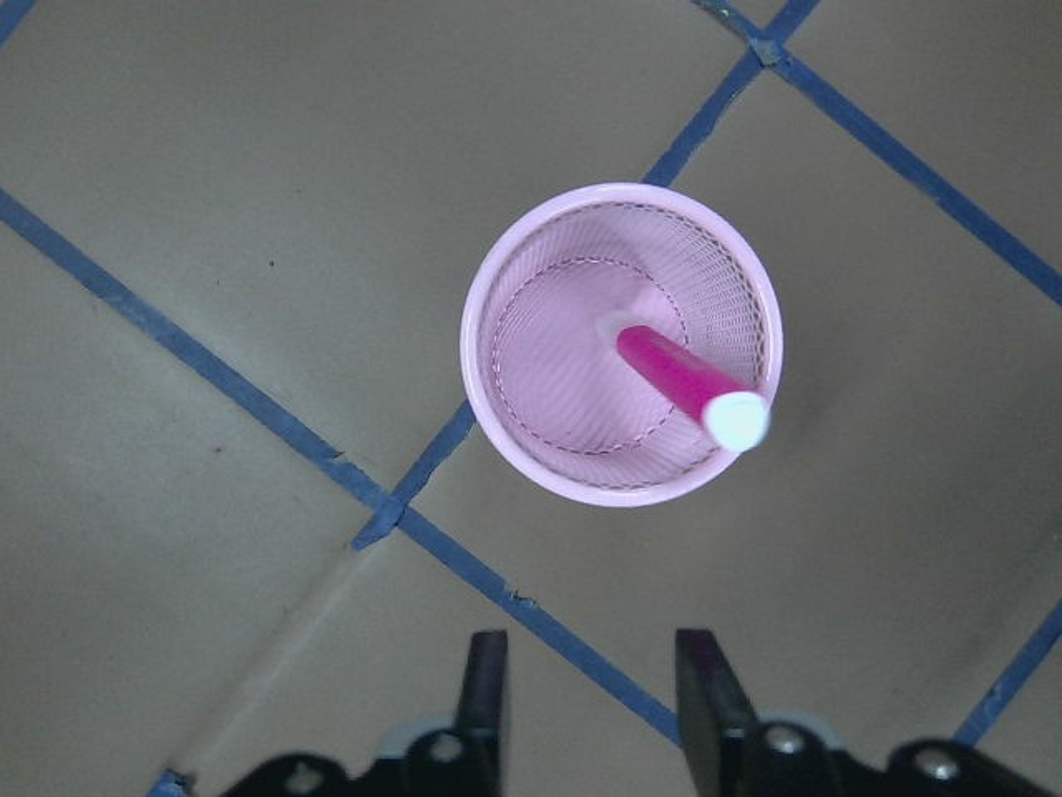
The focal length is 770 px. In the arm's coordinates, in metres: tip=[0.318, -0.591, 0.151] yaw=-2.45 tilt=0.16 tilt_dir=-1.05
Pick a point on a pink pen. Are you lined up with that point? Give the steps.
Pink pen: at (732, 410)
Where the gripper would land: (555, 556)
Offset right in the image ≈ 0.038 m
Offset up in the image ≈ 0.055 m
Image right, in the arm's axes = (cos(yaw), sin(yaw)) = (cos(-2.45), sin(-2.45)) = (-0.770, -0.638)
Image up, in the arm's axes = (-sin(yaw), cos(yaw)) = (0.638, -0.770)
Move = offset right · image right + offset up · image up = 0.038 · (-0.770, -0.638) + 0.055 · (0.638, -0.770) = (0.006, -0.067) m
New position = tip + move = (0.318, -0.591) + (0.006, -0.067) = (0.324, -0.658) m
Distance to move = √(0.006² + (-0.067)²) = 0.067 m
Lined up (within 0.02 m)? 0.067 ≥ 0.02, so no
